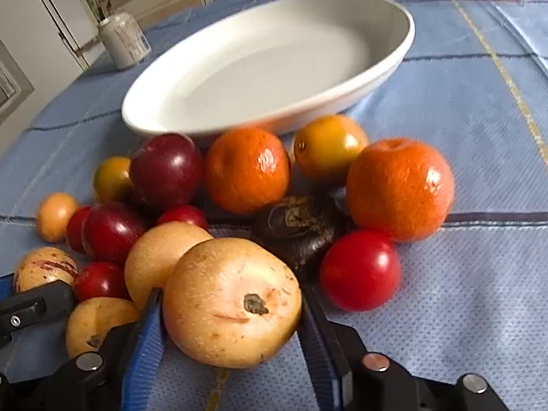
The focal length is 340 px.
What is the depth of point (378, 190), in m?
0.12
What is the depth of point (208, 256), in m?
0.11
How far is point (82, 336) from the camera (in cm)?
13.5
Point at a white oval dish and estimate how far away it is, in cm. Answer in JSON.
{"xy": [278, 64], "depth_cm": 28.9}
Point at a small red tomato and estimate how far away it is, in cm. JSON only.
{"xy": [358, 276], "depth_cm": 11.5}
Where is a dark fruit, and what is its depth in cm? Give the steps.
Location: (166, 168)
Endpoints: (166, 133), (166, 210)
Apparent size = 210 - 133 = 77 px
True size ≈ 3.9 cm
Depth = focal length * true size / apparent size = 340 * 3.9 / 77 = 17.2 cm
